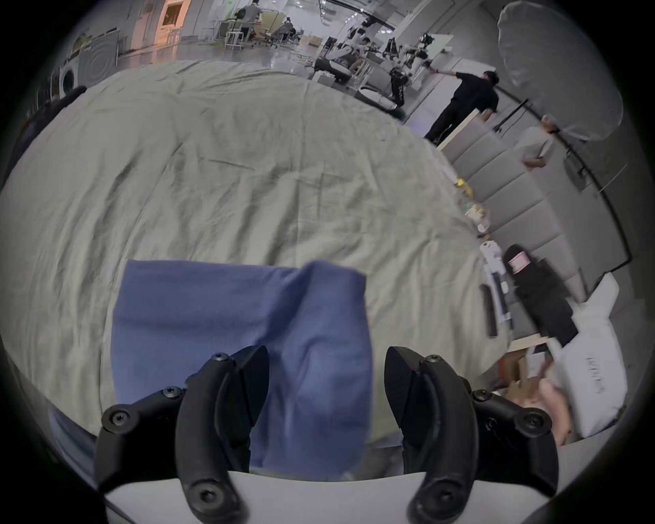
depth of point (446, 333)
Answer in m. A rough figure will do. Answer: 0.30 metres.
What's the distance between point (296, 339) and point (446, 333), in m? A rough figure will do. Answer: 0.29 metres.
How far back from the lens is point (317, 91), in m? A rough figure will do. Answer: 0.54 metres.
